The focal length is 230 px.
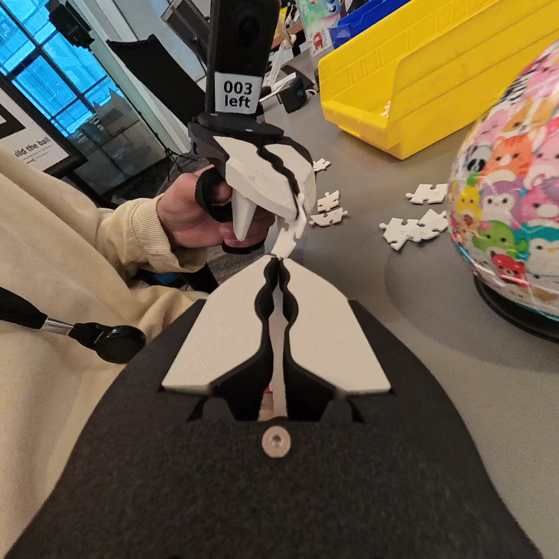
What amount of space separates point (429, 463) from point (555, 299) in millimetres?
93

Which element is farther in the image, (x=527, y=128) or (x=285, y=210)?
(x=285, y=210)

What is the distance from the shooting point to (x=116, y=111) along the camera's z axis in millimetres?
3665

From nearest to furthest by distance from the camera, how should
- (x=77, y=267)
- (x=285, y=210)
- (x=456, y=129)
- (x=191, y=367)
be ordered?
(x=191, y=367) < (x=285, y=210) < (x=77, y=267) < (x=456, y=129)

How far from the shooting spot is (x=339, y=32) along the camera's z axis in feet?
2.08

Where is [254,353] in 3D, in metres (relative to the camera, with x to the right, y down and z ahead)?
(-0.008, 0.023, 0.072)

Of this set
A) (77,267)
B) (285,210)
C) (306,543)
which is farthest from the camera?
(77,267)

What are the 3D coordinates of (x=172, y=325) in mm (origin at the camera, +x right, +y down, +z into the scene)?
(-37, 16, 81)

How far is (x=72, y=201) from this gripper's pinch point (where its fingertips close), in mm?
316

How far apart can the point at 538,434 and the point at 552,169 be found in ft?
0.39

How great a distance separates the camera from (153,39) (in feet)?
3.26

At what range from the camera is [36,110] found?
1.607 feet

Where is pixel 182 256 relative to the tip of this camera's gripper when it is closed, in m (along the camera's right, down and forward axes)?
(-0.120, -0.019, 0.149)

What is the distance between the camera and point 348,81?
37.8cm

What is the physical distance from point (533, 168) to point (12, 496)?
0.28 metres

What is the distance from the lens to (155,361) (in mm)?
69

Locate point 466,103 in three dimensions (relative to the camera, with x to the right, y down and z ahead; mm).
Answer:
(202, -189, 253)

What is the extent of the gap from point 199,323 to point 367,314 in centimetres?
6.1

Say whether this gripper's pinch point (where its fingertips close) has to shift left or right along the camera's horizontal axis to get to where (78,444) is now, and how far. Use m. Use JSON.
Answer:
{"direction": "left", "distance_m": 0.044}

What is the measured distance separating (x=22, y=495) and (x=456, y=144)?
45.4 cm

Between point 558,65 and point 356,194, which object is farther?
point 356,194

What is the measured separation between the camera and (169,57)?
1049 millimetres

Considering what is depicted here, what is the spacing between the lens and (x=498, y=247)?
96 mm

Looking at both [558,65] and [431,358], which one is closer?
[558,65]

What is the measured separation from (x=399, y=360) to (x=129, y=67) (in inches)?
47.72

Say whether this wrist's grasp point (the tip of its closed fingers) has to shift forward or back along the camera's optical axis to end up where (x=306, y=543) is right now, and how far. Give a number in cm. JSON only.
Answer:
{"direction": "back", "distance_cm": 10.6}

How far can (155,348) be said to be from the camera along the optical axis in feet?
0.24
